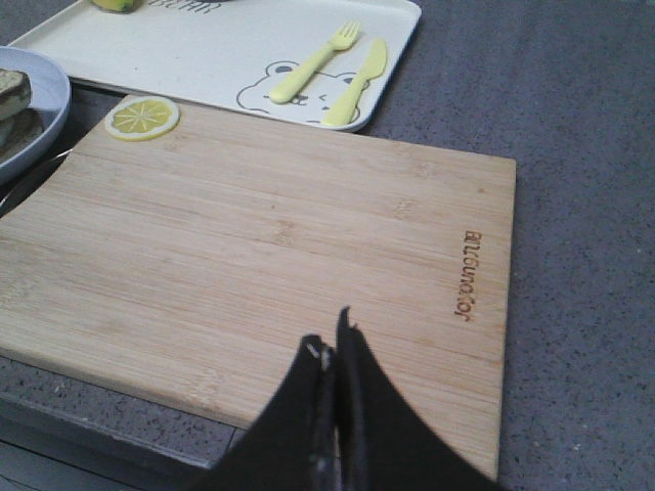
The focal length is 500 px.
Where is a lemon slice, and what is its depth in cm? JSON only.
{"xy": [141, 118], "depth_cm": 41.3}
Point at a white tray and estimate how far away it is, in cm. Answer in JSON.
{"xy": [219, 55], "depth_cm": 51.8}
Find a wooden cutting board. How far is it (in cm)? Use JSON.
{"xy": [171, 265], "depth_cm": 31.1}
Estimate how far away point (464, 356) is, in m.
0.268
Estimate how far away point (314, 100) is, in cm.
46.1
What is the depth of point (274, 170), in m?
0.373
